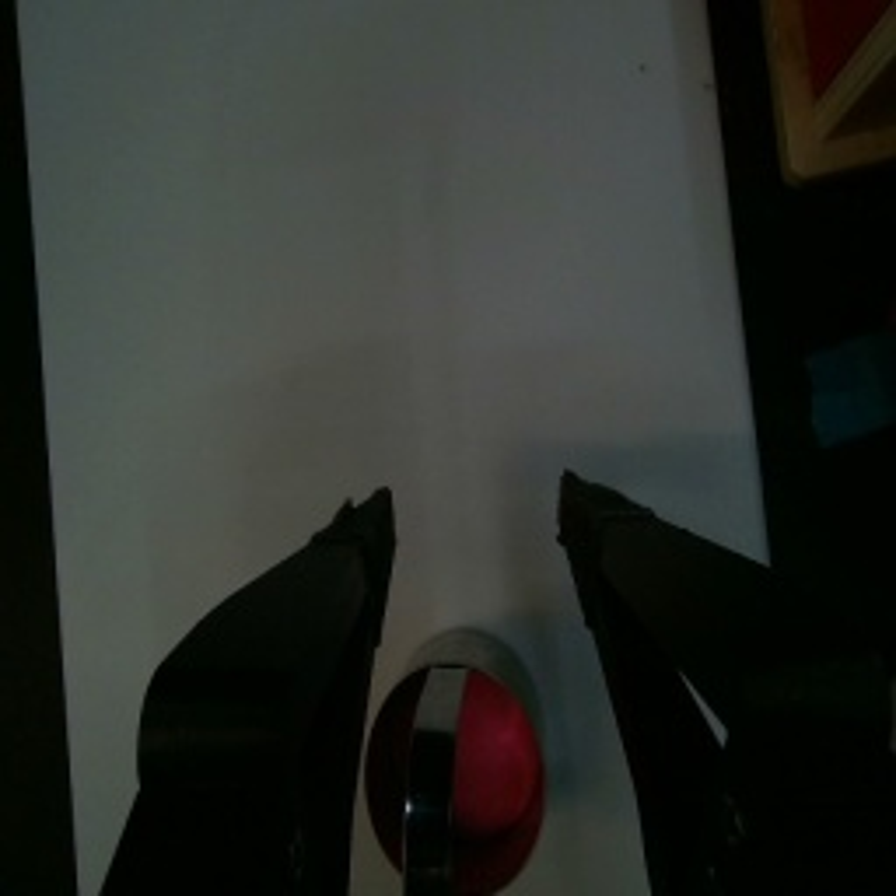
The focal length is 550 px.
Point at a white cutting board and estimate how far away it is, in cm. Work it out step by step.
Location: (386, 285)
Endpoints: (50, 465), (749, 421)
Size in the image = √((749 - 50)² + (465 - 421)²) = 700 px
True size ≈ 28.0 cm
Depth = focal length × true size / size in the image = 550 × 28.0 / 700 = 22.0 cm
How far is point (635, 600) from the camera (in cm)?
10.0
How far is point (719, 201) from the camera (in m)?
0.200
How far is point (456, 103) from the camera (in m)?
0.215
